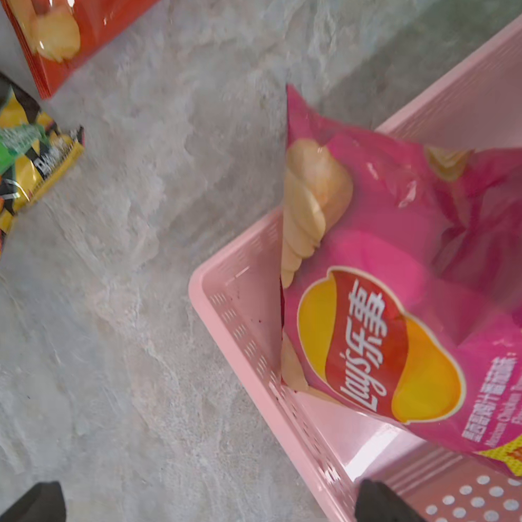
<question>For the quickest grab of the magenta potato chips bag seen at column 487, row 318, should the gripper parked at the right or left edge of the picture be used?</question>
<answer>right</answer>
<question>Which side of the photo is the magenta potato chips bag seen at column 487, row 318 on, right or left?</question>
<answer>right</answer>
